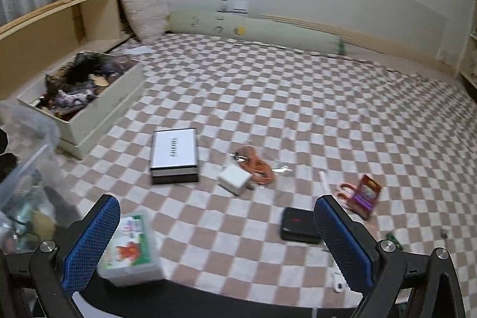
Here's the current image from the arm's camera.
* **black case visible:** Yep
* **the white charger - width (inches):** 2
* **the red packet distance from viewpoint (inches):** 14
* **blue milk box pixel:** Not in the image
